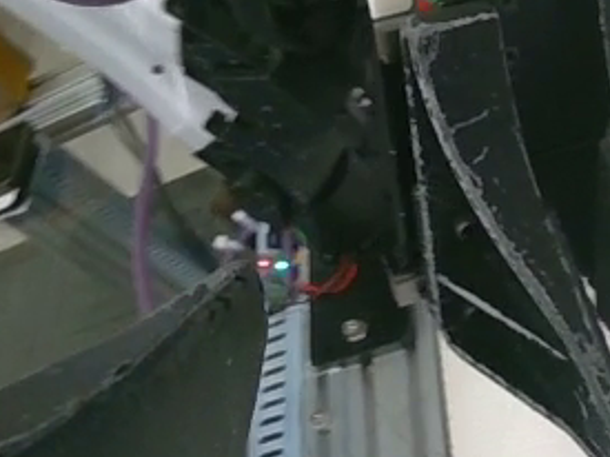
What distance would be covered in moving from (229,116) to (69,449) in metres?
0.390

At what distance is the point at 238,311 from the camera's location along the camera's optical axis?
13.7cm

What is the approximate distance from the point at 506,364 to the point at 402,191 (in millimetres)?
54

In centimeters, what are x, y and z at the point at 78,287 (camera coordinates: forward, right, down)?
(94.2, -22.5, 5.8)

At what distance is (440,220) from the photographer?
222mm

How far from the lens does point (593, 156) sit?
21.7 cm

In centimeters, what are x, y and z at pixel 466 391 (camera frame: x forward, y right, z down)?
(47.7, 9.0, 9.1)

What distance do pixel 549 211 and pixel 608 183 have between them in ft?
0.076

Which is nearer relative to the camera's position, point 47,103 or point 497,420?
point 497,420

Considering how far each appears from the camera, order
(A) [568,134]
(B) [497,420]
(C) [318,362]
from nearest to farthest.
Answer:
(A) [568,134] → (B) [497,420] → (C) [318,362]

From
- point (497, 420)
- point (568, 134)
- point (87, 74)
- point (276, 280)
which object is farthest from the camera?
point (87, 74)

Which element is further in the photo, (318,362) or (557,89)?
(318,362)

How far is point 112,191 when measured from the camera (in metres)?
0.922

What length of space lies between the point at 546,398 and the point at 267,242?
0.413 meters

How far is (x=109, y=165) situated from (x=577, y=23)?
0.740m

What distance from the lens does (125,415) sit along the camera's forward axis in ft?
0.310

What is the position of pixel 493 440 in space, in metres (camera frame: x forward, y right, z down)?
(0.453, 0.100, 0.112)

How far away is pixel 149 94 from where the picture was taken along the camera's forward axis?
46.7cm

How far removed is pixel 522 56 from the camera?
20.9cm

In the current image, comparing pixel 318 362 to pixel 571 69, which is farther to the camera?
pixel 318 362

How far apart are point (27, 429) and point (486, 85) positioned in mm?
138

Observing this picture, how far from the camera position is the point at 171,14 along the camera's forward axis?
0.349 metres

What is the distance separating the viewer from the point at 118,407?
0.093 meters
